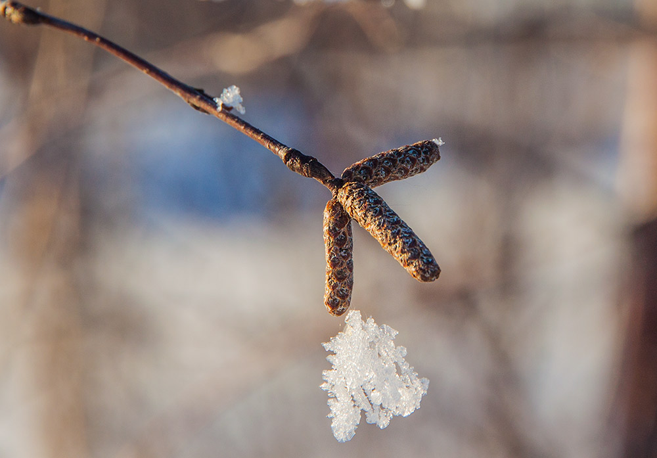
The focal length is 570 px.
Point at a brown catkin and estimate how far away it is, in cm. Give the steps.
Position in the image: (338, 258)
Endpoints: (334, 198), (339, 315)
Size in the image = √((339 - 334)² + (315 - 198)²) = 117 px
Physical size ≈ 1.8 cm
Depth = focal length · physical size / size in the image = 570 · 1.8 / 117 = 8.8 cm
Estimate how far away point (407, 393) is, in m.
0.127
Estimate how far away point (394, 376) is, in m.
0.129
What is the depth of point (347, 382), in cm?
12.9
